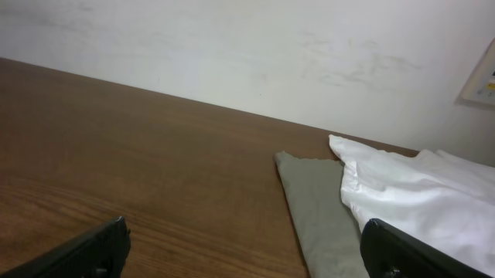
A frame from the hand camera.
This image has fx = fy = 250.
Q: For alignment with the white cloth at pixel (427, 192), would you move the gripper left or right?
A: Right, no doubt.
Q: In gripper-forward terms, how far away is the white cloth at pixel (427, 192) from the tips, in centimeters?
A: Looks like 23.5 cm.
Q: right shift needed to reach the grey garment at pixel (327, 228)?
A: yes
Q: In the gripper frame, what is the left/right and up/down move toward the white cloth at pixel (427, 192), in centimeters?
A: It's 27.1 cm right and 15.8 cm down.
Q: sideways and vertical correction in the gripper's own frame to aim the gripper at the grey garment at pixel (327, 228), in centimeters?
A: It's 10.7 cm right and 17.3 cm down.
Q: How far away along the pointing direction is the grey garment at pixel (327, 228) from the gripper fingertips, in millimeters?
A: Still 178 mm.
